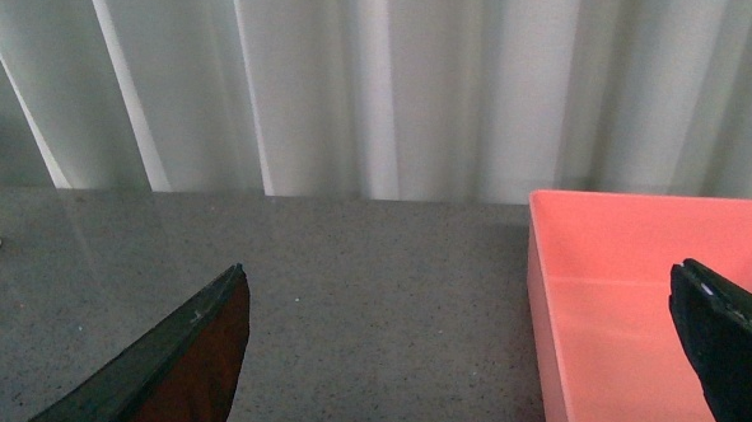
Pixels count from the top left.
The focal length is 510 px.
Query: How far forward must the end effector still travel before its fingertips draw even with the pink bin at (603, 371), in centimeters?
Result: Approximately 20.1 centimeters.
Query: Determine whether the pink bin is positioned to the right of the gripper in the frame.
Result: Yep.
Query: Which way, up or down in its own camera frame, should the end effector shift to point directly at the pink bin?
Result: Down.
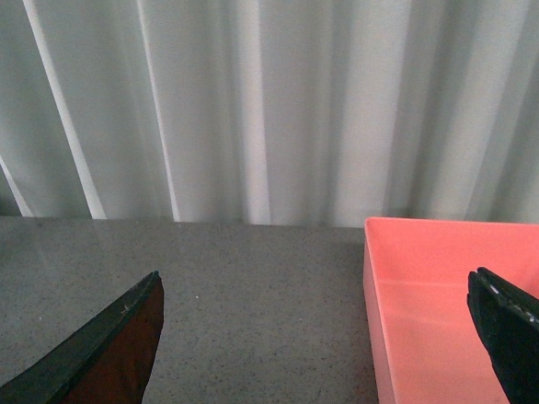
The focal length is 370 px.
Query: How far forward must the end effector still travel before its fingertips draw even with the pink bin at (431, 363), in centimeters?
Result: Approximately 18.3 centimeters.
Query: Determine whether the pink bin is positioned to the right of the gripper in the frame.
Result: Yep.
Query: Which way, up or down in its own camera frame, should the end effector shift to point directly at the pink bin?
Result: Down.
